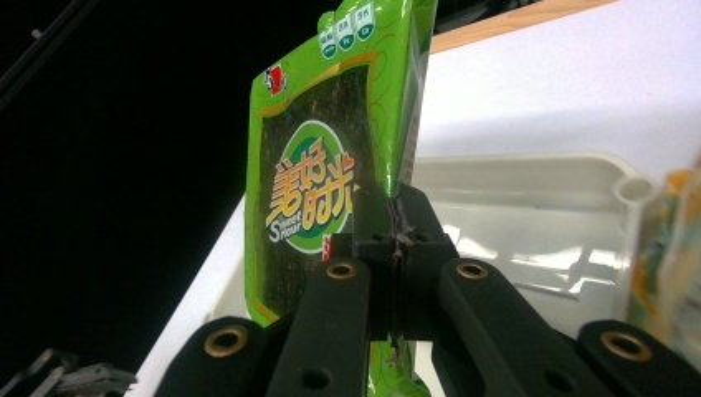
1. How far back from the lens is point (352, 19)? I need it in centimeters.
Point (352, 19) sits about 12.8 cm away.
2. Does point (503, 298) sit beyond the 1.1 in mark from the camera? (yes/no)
Yes.
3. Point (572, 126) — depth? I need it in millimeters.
About 249 mm.
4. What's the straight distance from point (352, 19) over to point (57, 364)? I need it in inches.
Somewhere around 11.1 in.
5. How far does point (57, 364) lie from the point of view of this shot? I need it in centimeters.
Approximately 23.6 cm.
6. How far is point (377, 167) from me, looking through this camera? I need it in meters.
About 0.110 m from the camera.
